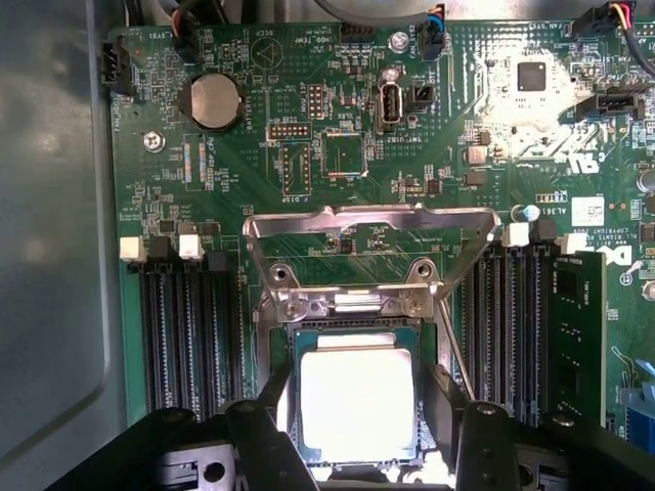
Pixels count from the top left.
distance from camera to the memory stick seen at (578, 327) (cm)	14.0
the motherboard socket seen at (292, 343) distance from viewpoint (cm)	15.6
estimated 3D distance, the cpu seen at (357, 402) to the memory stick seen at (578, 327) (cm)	8.4
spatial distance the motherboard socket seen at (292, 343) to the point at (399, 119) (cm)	9.2
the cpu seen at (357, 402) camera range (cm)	15.4
